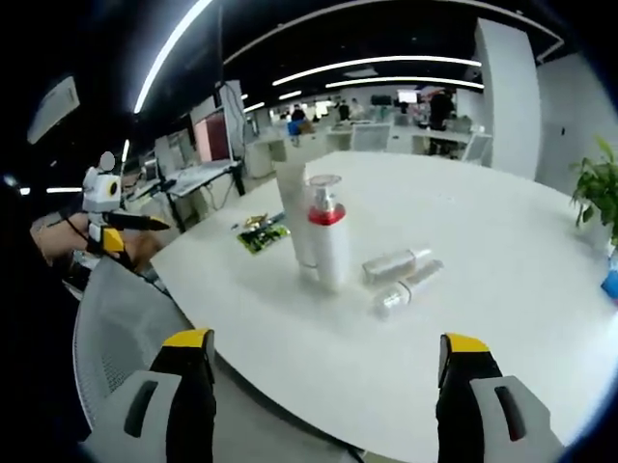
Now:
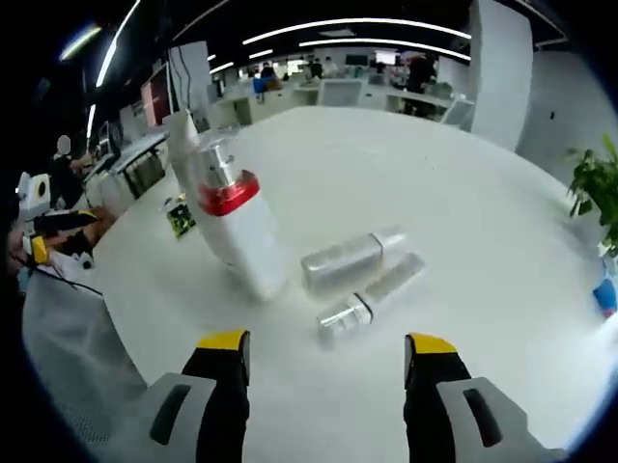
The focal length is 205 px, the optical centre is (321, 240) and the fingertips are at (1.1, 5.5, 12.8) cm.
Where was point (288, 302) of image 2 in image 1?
[351, 292]
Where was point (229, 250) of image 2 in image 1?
[323, 256]
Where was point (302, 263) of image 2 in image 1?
[363, 266]
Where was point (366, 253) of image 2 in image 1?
[404, 260]
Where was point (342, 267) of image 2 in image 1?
[388, 268]
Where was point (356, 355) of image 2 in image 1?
[398, 326]
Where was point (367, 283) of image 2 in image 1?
[404, 277]
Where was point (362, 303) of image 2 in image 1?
[405, 288]
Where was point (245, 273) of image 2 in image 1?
[330, 271]
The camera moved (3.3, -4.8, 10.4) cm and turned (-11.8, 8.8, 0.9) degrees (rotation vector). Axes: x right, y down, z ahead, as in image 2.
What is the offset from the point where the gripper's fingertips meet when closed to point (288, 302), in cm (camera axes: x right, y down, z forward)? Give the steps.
Match in image 1: (351, 292)
Lens distortion: small
Corrected for the turn = (351, 292) rotated by (11.8, -8.8, -0.9) degrees = (319, 248)
Disparity in y = 248 − 302 = -54 px
Pixels from centre = 248 − 240 = 8 px
Depth = (focal length × move down − pixels from centre × move ahead) / disparity = (205 × (-4.8) − 8 × 10.4) / (-54) = (-984 − 83.2) / (-54) = -1067.2 / (-54) = 19.8 cm
Right of the camera ≈ -3.3 cm
Down from the camera ≈ 6.3 cm
From the fingertips = (right, down, depth) − fingertips = (-3.3, 6.3, 19.8) − (1.1, 5.5, 12.8) = (-4.4, 0.8, 7.0) cm
Would the fingertips close on that exact spot? no
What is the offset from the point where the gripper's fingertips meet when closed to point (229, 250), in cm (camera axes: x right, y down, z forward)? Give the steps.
Match in image 1: (323, 256)
Lens distortion: too large to triangulate
Depth by eye ≈ 13.7 cm
Right of the camera ≈ -6.7 cm
Down from the camera ≈ 0.7 cm
From the fingertips = (right, down, depth) − fingertips = (-6.7, 0.7, 13.7) − (1.1, 5.5, 12.8) = (-7.8, -4.8, 0.9) cm
Would the fingertips close on that exact spot? no
